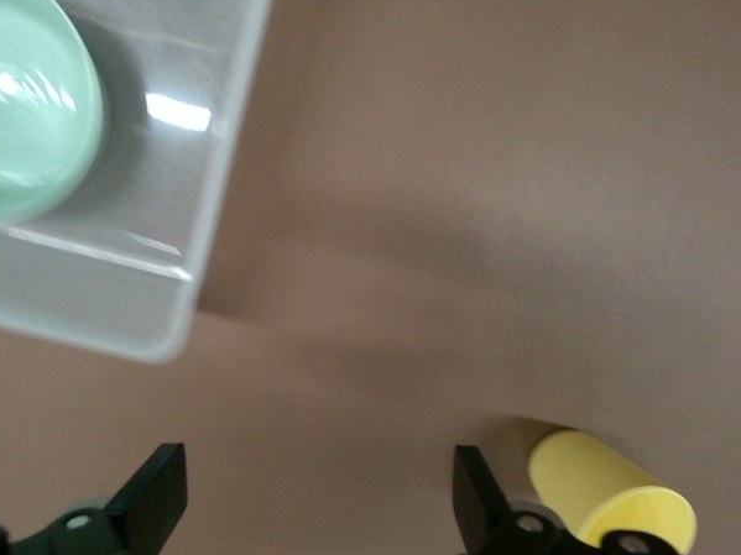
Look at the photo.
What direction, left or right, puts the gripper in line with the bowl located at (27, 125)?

left

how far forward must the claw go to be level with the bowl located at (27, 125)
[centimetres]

11.4 cm

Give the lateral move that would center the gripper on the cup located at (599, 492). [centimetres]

16.5 cm right

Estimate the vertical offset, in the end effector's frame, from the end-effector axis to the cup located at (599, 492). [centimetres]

7.2 cm down

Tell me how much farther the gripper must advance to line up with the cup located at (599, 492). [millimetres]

125 mm

